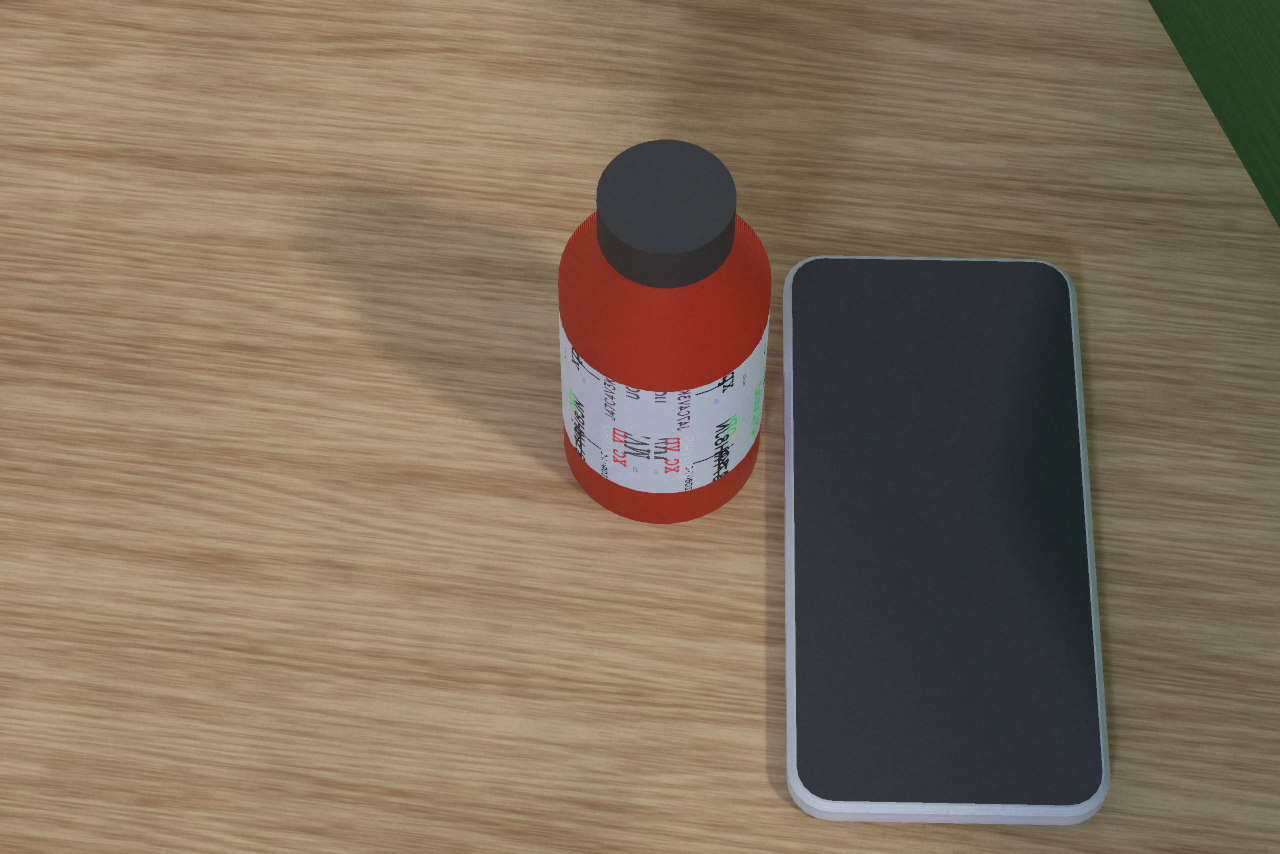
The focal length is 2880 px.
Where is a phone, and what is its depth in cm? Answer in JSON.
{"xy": [939, 545], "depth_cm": 67.6}
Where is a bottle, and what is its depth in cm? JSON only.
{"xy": [663, 337], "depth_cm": 62.4}
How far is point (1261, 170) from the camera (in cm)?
73.3
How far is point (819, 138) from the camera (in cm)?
74.7
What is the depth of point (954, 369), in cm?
70.1
